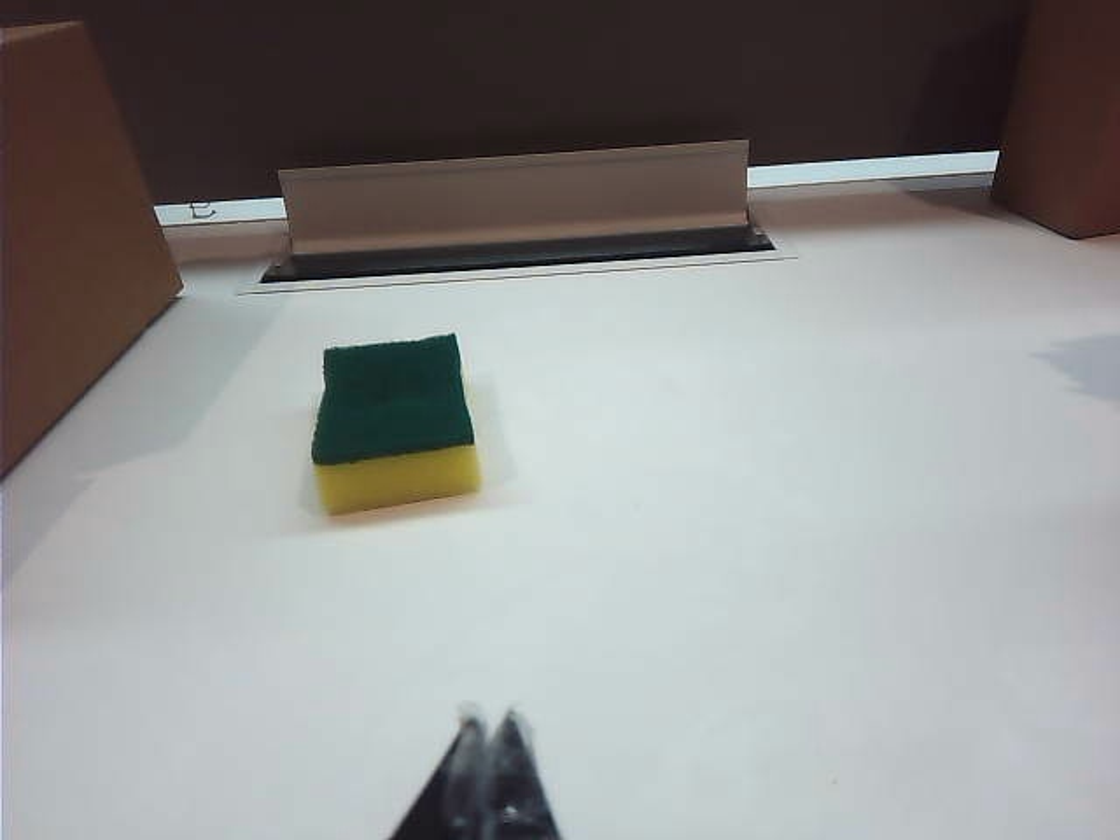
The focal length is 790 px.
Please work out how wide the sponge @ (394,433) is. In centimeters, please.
roughly 6.8 centimeters
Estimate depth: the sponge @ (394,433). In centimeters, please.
It's about 35.2 centimeters away.
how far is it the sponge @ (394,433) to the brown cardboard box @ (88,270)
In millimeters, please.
Roughly 242 millimeters in a straight line.
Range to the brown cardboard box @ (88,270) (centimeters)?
It's roughly 45.8 centimeters from the lens.
